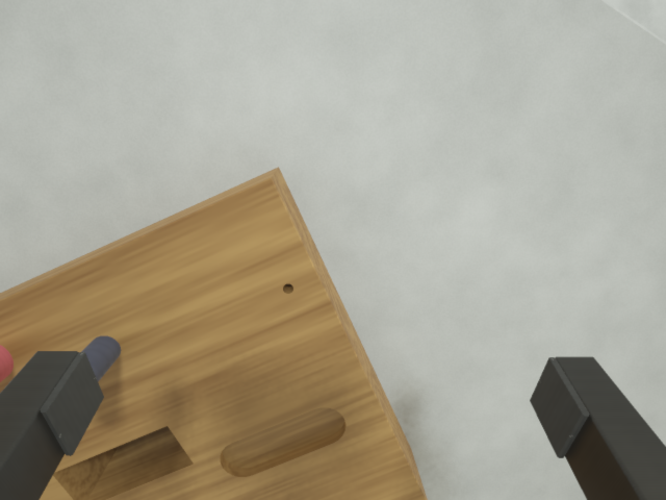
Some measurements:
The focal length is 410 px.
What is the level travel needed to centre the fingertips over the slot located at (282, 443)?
9.0 centimetres
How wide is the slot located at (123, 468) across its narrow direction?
2.4 centimetres
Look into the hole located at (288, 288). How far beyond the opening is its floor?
0.8 centimetres
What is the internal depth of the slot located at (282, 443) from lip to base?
0.6 centimetres
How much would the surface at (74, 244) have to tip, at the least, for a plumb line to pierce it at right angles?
0 degrees
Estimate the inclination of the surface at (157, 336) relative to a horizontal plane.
0 degrees
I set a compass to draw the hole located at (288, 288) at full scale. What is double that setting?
0.4 centimetres
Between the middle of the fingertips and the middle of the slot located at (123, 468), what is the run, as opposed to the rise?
13.4 centimetres
